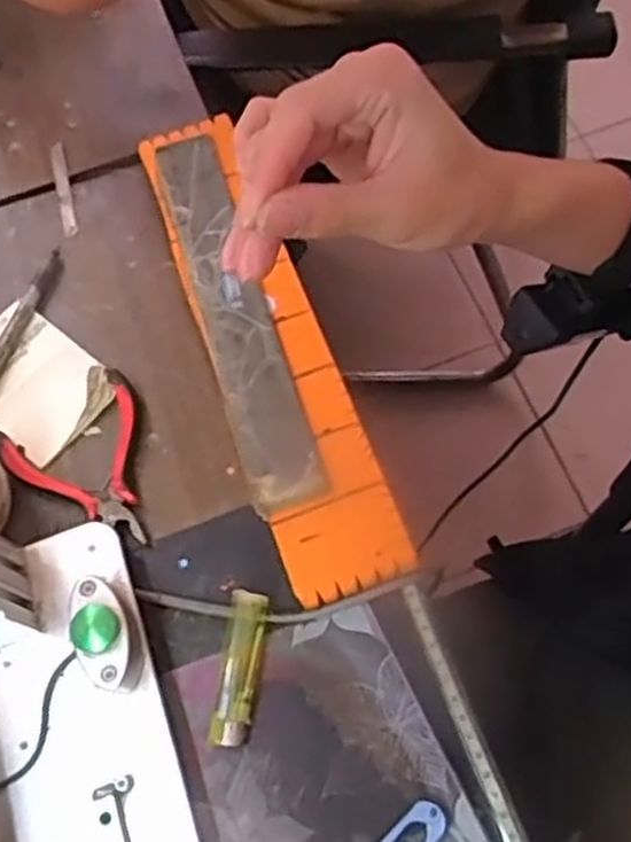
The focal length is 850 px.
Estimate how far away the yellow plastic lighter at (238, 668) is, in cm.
45.7
